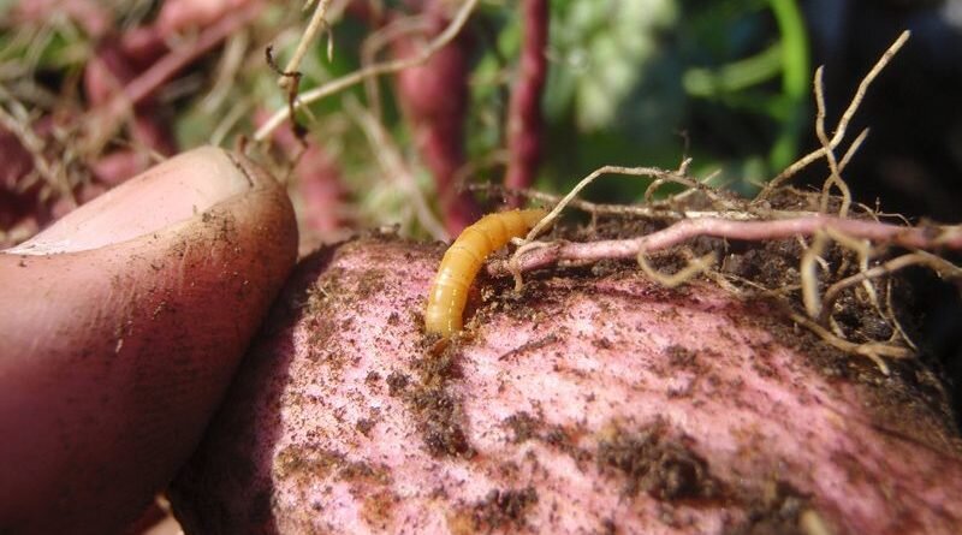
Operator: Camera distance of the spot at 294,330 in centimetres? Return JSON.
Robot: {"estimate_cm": 11.0}
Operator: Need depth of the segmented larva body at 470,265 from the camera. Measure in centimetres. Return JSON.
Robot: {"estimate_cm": 10.5}
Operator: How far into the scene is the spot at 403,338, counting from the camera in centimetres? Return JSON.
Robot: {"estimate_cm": 10.6}
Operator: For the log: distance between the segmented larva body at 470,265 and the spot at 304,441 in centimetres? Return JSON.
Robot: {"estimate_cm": 2.0}
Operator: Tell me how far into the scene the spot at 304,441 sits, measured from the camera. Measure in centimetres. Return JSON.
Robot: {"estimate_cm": 10.3}
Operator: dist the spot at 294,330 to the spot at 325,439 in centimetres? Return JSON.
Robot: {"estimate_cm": 1.3}
